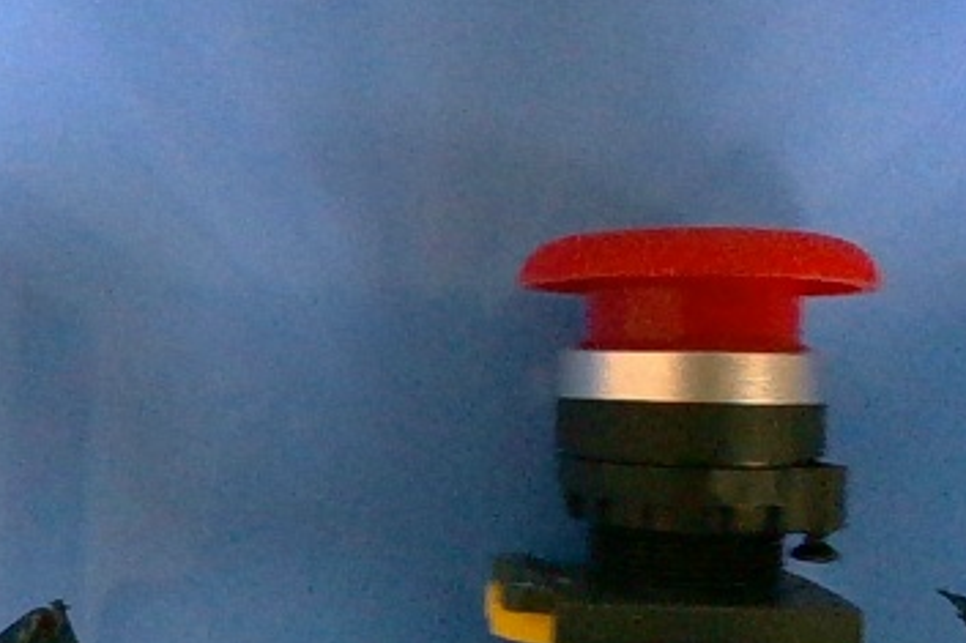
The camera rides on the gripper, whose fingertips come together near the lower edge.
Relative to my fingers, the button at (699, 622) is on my right.
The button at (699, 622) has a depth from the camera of 0.103m.
